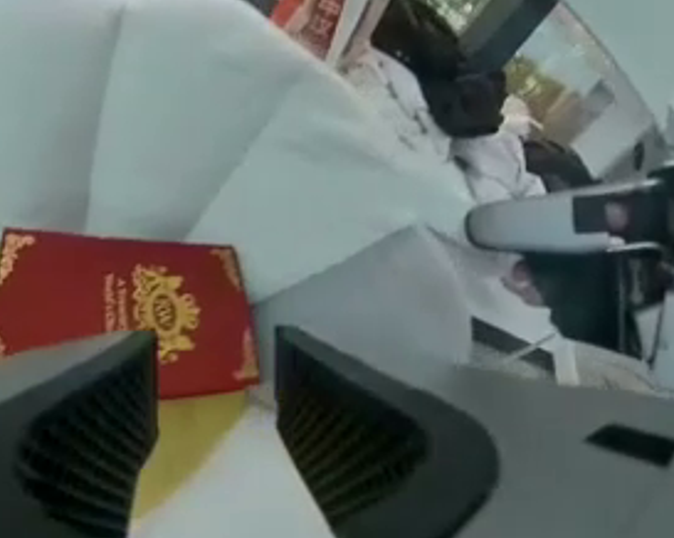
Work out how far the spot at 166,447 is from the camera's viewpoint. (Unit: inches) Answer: 15.0 inches
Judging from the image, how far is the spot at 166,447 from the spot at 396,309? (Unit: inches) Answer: 12.1 inches
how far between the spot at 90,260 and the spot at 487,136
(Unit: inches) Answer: 32.3 inches
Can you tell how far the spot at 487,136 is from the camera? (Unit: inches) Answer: 32.2 inches
